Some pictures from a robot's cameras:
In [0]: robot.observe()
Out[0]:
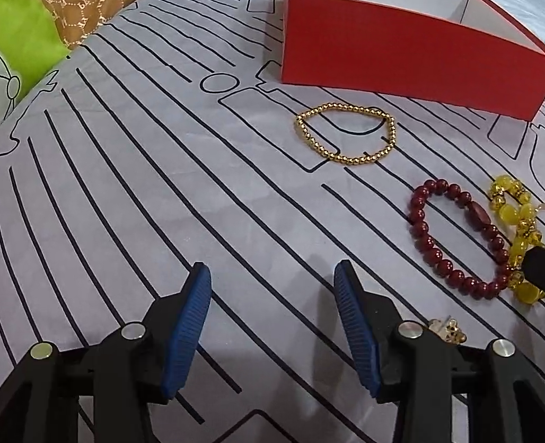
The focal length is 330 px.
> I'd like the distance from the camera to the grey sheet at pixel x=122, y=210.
approx. 14.3cm
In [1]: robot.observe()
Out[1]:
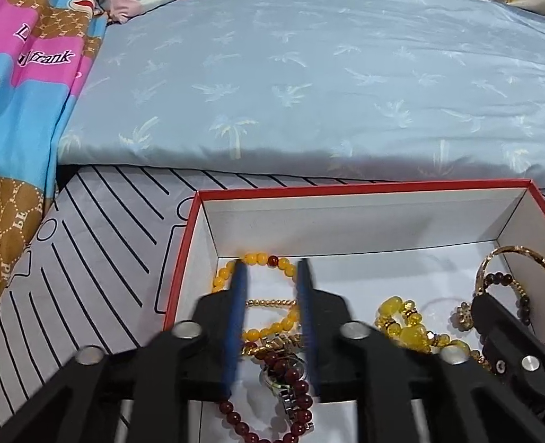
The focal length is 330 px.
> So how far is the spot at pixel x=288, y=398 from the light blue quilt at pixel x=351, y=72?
approx. 33.3cm
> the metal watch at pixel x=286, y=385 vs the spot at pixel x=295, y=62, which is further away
the spot at pixel x=295, y=62
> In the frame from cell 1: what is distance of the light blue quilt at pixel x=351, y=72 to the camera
approx. 33.9cm
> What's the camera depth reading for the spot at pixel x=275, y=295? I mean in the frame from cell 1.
approx. 20.5cm
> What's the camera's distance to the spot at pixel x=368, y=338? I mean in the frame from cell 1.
approx. 7.7cm
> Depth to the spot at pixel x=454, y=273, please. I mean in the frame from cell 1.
approx. 20.6cm
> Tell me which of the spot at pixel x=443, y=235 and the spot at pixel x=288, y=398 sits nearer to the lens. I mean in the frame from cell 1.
the spot at pixel x=288, y=398
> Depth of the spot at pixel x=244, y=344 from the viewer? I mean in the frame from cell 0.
approx. 11.7cm
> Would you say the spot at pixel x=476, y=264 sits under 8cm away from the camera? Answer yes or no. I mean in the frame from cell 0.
no
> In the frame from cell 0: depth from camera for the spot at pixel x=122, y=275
approx. 12.6cm
